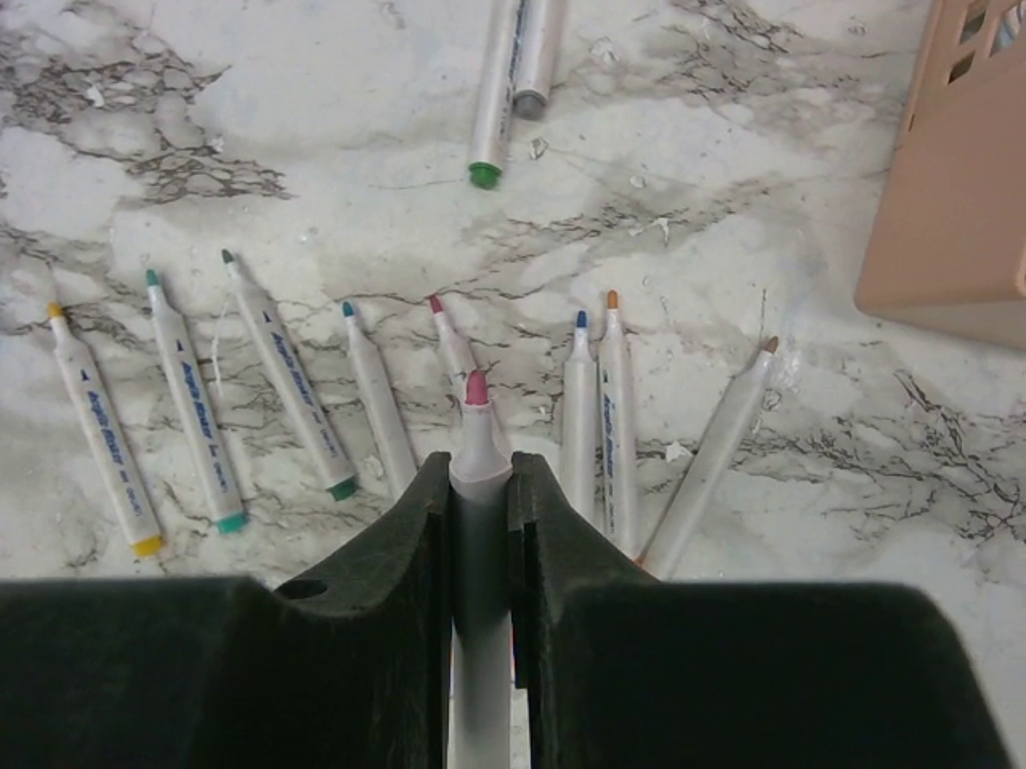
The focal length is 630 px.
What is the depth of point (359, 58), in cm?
25.2
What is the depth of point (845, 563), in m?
0.255
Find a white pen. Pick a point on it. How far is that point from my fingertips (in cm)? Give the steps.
Where the fingertips would meet: at (487, 465), depth ≈ 14.9 cm
White pen: at (282, 367), depth ≈ 25.1 cm
Ahead = object depth − fingertip depth = 25.1 − 14.9 = 10.2 cm
Right of the fingertips ≈ -8.6 cm
Down from the fingertips ≈ -2.6 cm
Distance = √(ahead² + right² + down²) = √(10.2² + (-8.6)² + (-2.6)²) = 13.6 cm
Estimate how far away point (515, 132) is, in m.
0.251
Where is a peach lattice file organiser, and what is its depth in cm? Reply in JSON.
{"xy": [946, 255], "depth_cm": 19.4}
